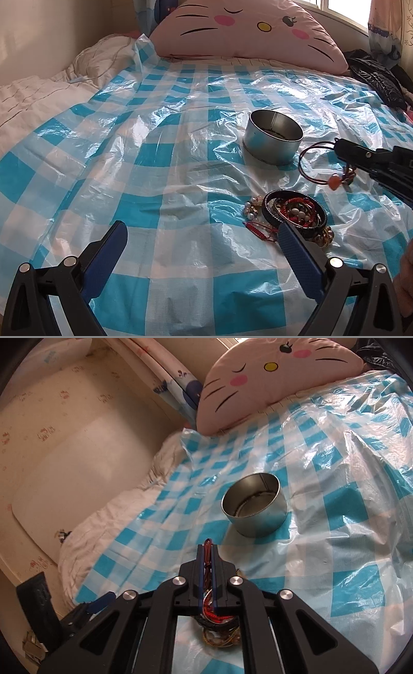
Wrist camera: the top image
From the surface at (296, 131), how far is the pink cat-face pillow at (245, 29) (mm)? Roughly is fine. 722
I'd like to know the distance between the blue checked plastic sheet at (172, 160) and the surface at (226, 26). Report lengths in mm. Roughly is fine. 801
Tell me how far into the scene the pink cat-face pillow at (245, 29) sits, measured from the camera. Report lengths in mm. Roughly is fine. 708
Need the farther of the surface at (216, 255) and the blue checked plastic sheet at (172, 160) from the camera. blue checked plastic sheet at (172, 160)
